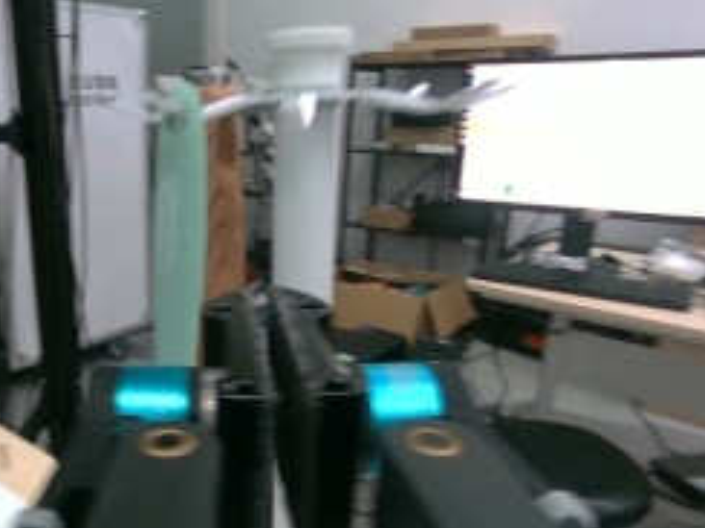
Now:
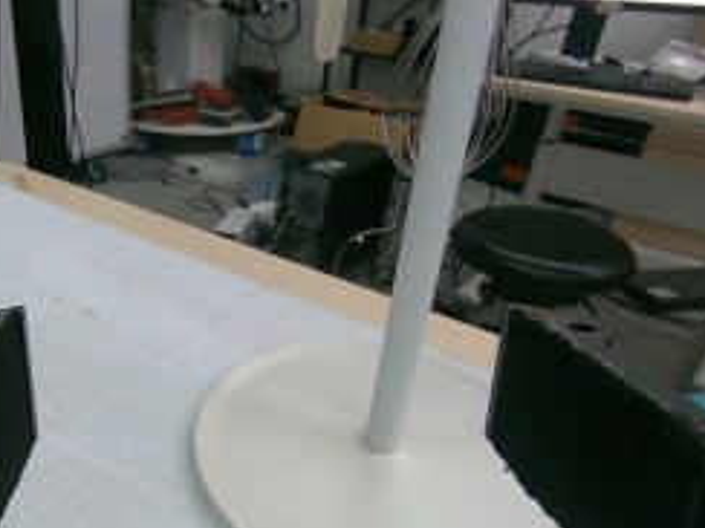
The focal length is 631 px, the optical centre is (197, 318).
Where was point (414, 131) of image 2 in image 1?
[428, 308]
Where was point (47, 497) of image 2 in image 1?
out of view
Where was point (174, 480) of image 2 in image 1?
out of view
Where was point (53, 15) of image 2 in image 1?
[66, 240]
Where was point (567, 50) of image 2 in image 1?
[564, 250]
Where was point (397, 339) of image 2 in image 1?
out of view
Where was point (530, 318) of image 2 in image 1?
on the gripper
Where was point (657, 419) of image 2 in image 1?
on the gripper
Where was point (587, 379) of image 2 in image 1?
on the gripper
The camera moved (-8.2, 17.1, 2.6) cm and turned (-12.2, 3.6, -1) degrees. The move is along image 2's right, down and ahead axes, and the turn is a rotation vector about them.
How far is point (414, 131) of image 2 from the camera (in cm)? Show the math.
In image 1: (428, 308)
Lens distortion: small
Without the rotation = (428, 308) rotated by (12.2, -3.6, 1) degrees = (390, 176)
Parallax in y = 176 − 131 = 45 px
Pixels from centre = 176 − 318 = -142 px
Depth = (focal length × move down − pixels from centre × move ahead) / parallax = (631 × 17.1 − (-142) × 2.6) / 45 = (10790.1 − (-369.2)) / 45 = 11159.3 / 45 = 248.0 cm
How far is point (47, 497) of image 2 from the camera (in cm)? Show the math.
In image 1: out of view, so can't triangulate
Estimated depth ≈ 32.3 cm
